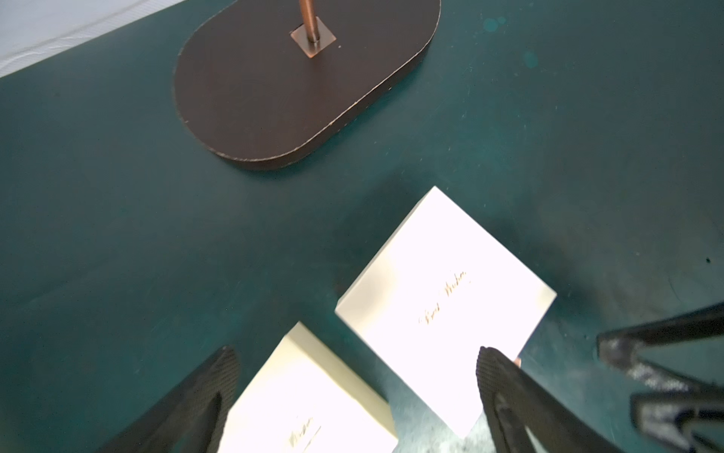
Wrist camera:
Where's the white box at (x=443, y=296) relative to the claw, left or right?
Right
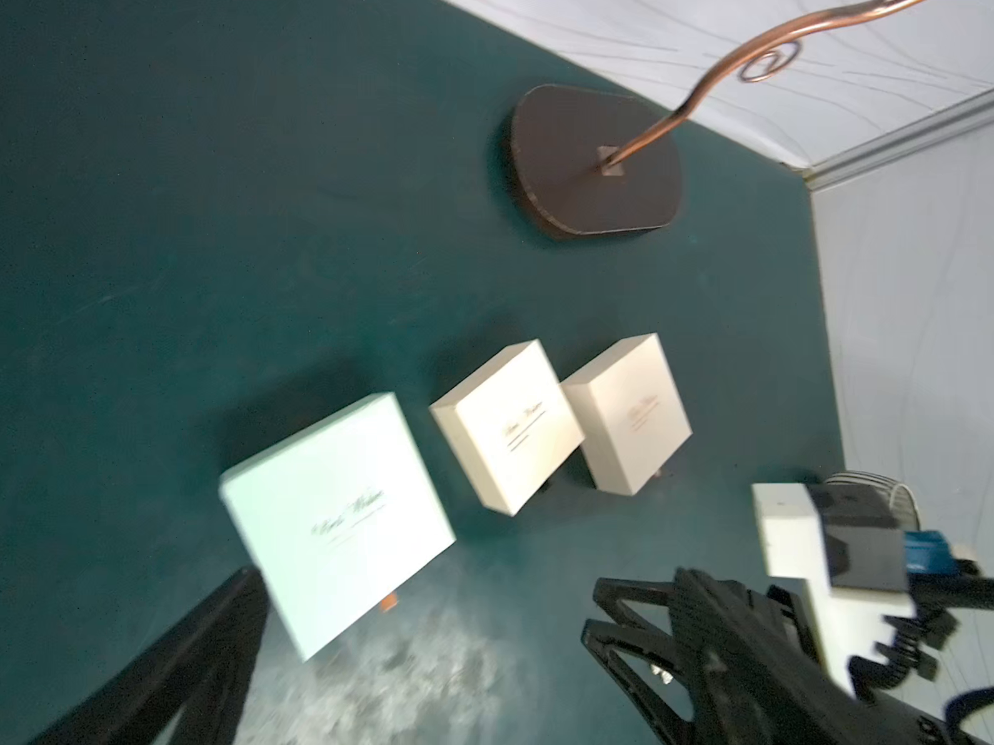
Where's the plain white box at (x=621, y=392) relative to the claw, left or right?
Right
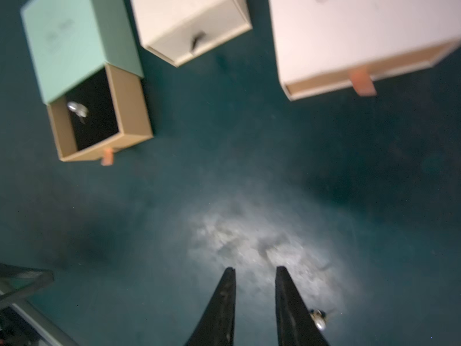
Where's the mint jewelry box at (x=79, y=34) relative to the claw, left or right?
Left
